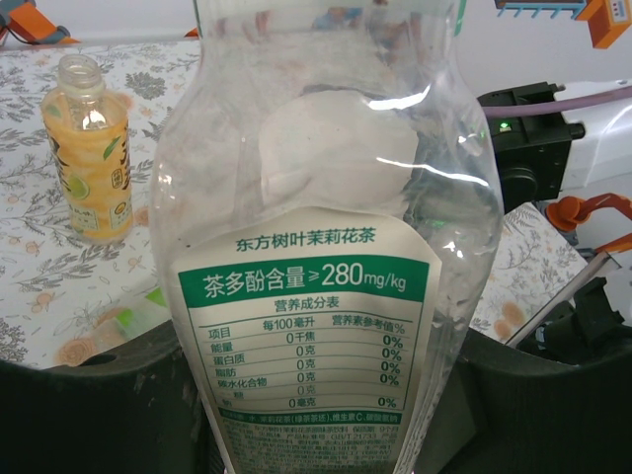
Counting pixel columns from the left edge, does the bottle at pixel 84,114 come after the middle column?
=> No
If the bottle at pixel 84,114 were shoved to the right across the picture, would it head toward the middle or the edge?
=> The middle
